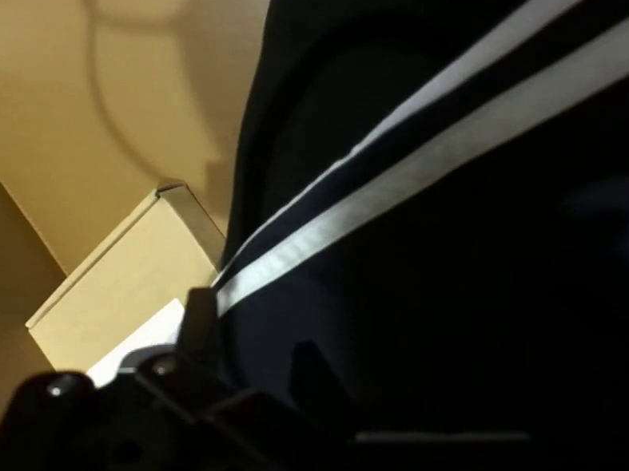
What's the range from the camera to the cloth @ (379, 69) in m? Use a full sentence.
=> The z-distance from the camera to the cloth @ (379, 69) is 0.189 metres.
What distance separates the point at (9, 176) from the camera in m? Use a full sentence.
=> From the lens, the point at (9, 176) is about 0.424 metres away.
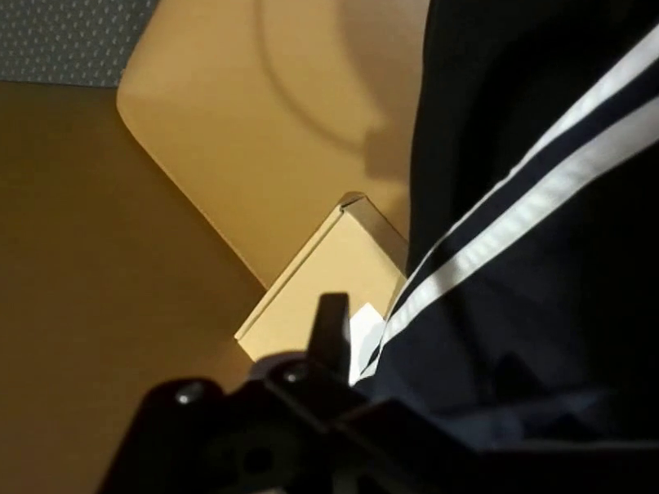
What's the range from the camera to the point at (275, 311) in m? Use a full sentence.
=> The z-distance from the camera to the point at (275, 311) is 0.421 metres.
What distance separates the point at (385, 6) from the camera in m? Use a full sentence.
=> From the lens, the point at (385, 6) is about 0.348 metres away.
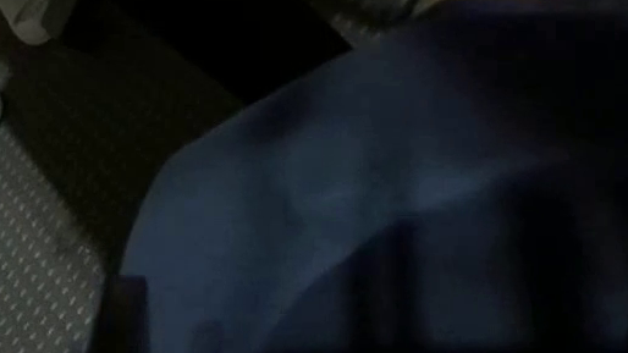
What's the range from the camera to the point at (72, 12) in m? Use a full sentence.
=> The z-distance from the camera to the point at (72, 12) is 1.504 metres.
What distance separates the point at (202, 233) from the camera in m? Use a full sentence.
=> From the lens, the point at (202, 233) is about 0.186 metres away.
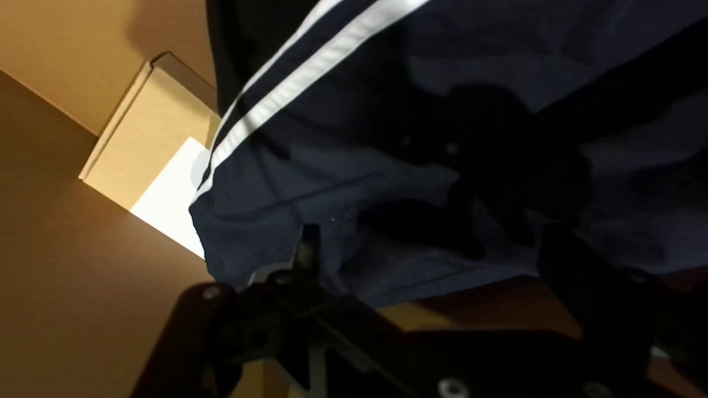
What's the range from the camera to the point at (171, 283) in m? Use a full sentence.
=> The z-distance from the camera to the point at (171, 283) is 0.380 metres.
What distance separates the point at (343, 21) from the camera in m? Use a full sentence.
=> From the lens, the point at (343, 21) is about 0.167 metres away.
